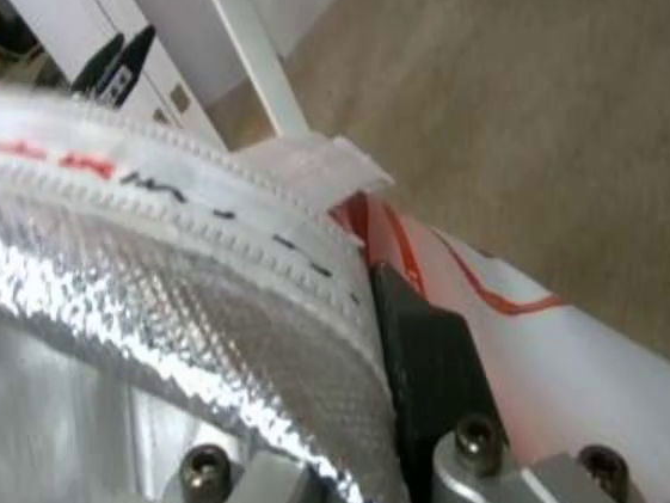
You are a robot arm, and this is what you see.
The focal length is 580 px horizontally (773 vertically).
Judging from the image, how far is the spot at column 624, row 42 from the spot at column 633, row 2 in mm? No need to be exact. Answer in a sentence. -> The spot at column 624, row 42 and the spot at column 633, row 2 are 69 mm apart.
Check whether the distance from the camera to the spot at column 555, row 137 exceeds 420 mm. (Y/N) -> Y.
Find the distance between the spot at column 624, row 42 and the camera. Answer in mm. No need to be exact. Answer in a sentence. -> The spot at column 624, row 42 has a depth from the camera of 895 mm.
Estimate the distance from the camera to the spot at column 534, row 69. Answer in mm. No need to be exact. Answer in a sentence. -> In this image, the depth of the spot at column 534, row 69 is roughly 970 mm.
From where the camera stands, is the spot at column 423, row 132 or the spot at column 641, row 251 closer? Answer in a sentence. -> From the camera's viewpoint, the closer of the spot at column 423, row 132 and the spot at column 641, row 251 is the spot at column 641, row 251.
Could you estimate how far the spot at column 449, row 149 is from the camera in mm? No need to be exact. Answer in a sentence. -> Measured from the camera, the spot at column 449, row 149 is 979 mm away.
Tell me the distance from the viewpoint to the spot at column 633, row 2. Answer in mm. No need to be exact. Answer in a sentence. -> The picture puts the spot at column 633, row 2 at a depth of 926 mm.
